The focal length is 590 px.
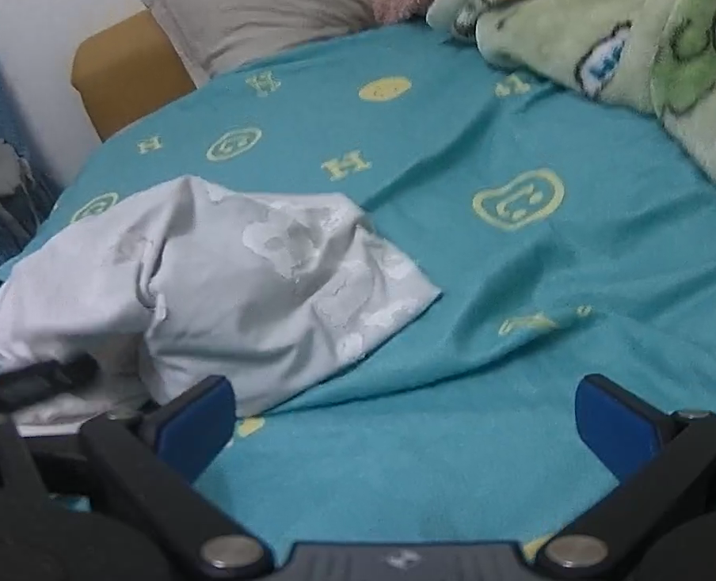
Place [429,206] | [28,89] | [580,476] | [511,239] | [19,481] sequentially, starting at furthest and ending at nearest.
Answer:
[28,89] > [429,206] > [511,239] > [580,476] > [19,481]

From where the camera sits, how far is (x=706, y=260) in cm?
31.6

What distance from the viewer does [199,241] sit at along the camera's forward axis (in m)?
0.323

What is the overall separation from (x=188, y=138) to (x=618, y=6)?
60.4cm

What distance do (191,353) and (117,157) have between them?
69.4cm

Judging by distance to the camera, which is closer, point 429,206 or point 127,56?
point 429,206

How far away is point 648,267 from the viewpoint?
334 millimetres

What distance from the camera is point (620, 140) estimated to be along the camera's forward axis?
1.490 feet

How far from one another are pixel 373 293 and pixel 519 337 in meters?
0.095

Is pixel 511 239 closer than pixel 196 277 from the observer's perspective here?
No

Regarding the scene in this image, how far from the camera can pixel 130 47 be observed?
1.049m

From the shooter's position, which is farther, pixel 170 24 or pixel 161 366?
pixel 170 24

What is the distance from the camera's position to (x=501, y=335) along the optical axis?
0.319 metres

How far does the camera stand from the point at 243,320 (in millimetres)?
309

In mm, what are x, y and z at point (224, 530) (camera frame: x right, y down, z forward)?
(-16, 29, 65)

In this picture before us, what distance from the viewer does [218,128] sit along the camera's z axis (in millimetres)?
792

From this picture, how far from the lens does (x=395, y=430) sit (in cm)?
29.4

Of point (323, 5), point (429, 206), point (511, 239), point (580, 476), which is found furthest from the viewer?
point (323, 5)

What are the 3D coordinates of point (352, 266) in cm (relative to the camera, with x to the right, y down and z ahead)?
(-0.4, -1.5, 36.9)

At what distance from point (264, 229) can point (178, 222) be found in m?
0.051

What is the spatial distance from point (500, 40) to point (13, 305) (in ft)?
1.794

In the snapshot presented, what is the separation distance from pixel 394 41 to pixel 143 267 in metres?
0.714

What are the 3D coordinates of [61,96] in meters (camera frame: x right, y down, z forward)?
(-0.704, -0.437, 1.205)
